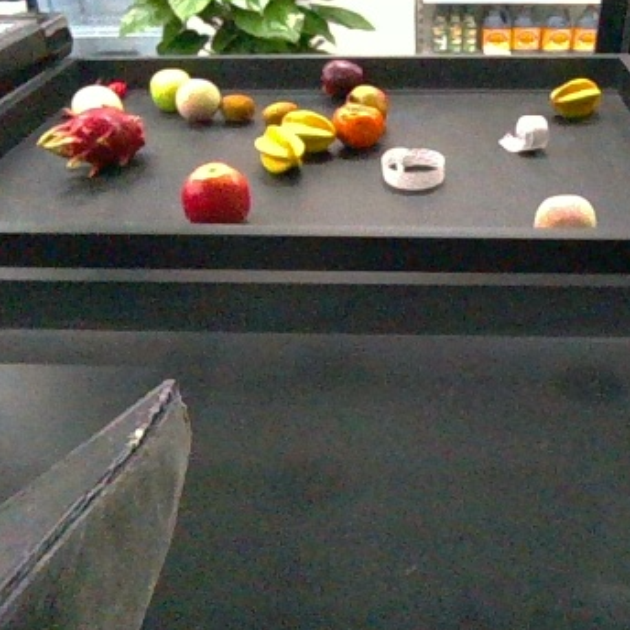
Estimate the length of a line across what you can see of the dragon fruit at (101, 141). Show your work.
Physical size: about 13.9 cm
Endpoints: (64, 114), (129, 162)
Apparent size = sqrt((129 - 64)^2 + (162 - 114)^2) = 81 px
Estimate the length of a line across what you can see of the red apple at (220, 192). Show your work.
Physical size: about 9.3 cm
Endpoints: (182, 192), (249, 192)
Apparent size = 249 - 182 = 67 px
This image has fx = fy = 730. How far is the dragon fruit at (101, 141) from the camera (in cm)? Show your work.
Depth = focal length * physical size / apparent size = 730 * 13.9 / 81 = 125.3 cm
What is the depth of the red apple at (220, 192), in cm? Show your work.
Depth = focal length * physical size / apparent size = 730 * 9.3 / 67 = 101.3 cm
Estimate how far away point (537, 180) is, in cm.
113.5
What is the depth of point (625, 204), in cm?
106.1
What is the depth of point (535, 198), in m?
1.080
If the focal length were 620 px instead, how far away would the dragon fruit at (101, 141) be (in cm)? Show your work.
Depth = focal length * physical size / apparent size = 620 * 13.9 / 81 = 106.4 cm
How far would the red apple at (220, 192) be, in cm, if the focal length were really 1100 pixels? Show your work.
Depth = focal length * physical size / apparent size = 1100 * 9.3 / 67 = 152.7 cm
